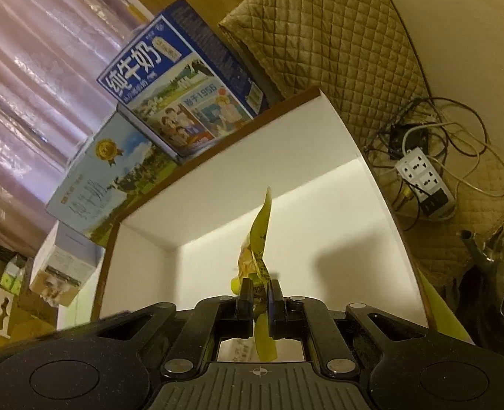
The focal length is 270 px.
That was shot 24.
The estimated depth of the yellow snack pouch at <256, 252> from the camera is 14 cm.
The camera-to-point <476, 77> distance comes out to 44 cm.
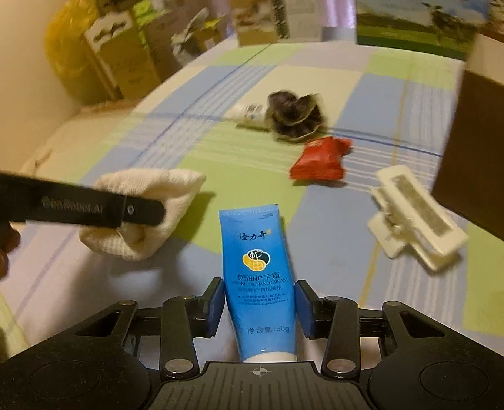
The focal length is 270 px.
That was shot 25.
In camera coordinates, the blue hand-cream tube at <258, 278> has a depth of 14 cm.
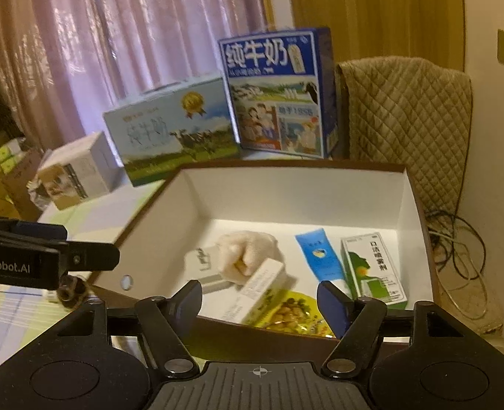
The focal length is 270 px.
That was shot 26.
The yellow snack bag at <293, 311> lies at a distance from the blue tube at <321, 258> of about 9 cm.
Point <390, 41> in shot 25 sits 42 cm from the camera.
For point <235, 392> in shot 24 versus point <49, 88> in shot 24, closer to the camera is point <235, 392> in shot 24.
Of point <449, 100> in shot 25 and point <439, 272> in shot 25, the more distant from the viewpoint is point <449, 100> in shot 25.
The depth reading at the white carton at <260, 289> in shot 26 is 31 cm.
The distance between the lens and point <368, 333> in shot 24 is 7 cm.
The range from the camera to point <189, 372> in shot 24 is 5 cm.
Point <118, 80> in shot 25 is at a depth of 111 cm.
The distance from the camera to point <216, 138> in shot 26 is 61 cm.
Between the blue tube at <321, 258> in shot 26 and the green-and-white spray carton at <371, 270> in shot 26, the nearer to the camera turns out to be the green-and-white spray carton.
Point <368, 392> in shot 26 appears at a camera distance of 5 cm.
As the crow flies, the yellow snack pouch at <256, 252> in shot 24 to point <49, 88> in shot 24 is 155 cm.
